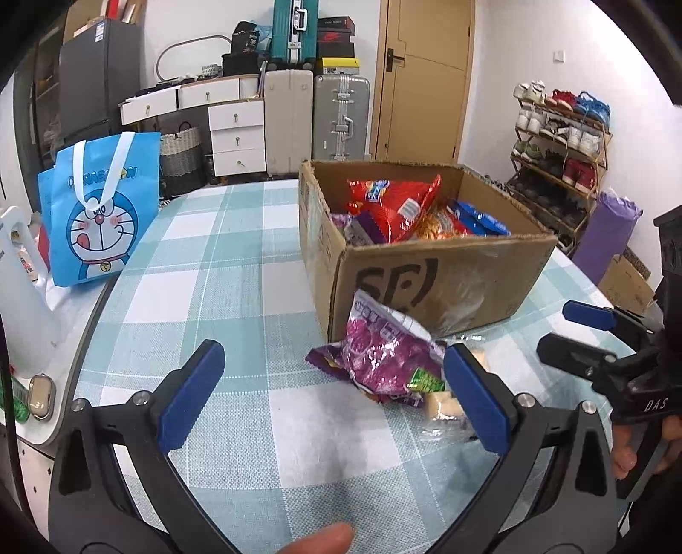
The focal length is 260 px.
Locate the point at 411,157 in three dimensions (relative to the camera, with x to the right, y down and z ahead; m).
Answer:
(0.988, -1.391, 3.027)

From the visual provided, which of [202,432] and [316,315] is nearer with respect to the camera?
[202,432]

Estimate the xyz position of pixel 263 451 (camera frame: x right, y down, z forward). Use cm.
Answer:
(-5.8, 15.1, 17.0)

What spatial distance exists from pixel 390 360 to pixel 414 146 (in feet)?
10.902

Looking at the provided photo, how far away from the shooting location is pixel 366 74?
234.1cm

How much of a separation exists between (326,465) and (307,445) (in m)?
0.024

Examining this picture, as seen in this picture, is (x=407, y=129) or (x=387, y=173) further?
(x=407, y=129)

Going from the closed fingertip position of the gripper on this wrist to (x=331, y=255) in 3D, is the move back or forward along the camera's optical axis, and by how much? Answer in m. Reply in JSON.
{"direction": "forward", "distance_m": 0.062}

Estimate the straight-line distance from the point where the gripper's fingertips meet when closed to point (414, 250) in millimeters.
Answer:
85

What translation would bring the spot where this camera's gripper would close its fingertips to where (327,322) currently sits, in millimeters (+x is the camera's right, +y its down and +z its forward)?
(-6, 14, 97)

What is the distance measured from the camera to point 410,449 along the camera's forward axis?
17.6 centimetres

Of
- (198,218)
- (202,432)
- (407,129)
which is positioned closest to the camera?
(202,432)

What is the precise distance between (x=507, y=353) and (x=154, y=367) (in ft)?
1.308

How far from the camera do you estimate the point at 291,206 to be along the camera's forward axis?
1.693ft

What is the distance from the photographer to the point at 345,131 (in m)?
1.970

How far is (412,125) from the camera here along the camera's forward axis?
278.6 cm

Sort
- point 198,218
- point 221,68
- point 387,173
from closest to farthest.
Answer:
point 387,173
point 198,218
point 221,68

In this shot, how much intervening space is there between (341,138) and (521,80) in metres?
2.146

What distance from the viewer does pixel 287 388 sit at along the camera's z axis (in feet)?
0.730

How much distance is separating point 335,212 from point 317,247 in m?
0.134

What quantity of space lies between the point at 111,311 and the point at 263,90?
6.736 feet

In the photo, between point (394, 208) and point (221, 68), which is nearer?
point (394, 208)

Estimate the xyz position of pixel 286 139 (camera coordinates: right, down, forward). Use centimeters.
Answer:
(-39.0, -104.6, 194.5)

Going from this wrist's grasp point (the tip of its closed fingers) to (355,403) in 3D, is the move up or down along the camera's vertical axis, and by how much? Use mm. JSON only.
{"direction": "down", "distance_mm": 88}

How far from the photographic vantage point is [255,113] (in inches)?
69.65

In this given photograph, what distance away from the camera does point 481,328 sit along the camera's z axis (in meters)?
0.283

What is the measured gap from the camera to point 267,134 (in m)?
1.892
